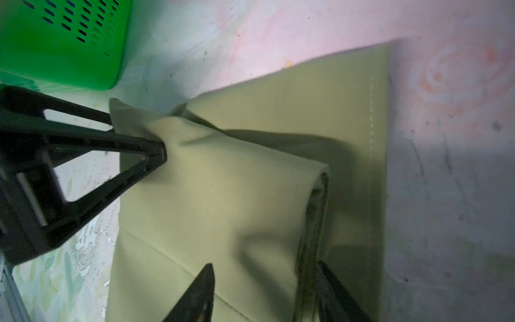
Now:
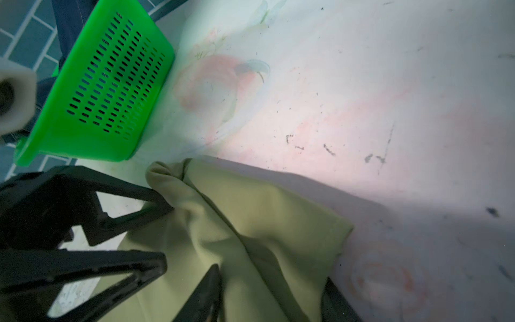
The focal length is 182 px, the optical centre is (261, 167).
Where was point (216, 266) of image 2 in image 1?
moved
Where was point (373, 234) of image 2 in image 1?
[448, 29]
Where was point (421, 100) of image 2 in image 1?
out of view
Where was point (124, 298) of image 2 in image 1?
moved
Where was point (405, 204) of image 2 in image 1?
out of view
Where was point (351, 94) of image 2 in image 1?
out of view
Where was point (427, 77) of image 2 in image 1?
out of view
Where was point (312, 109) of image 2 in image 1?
out of view
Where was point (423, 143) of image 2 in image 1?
out of view
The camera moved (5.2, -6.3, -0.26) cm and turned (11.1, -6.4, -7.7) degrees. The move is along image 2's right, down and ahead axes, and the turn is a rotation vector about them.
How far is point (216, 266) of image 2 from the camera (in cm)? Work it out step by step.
In image 1: it moved, so can't triangulate
Estimated depth ≈ 9.0 cm
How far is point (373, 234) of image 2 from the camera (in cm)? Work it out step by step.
In image 1: (448, 29)
Lens distortion: small, but non-square pixels can throw off triangulation
Estimated depth ≈ 8.9 cm
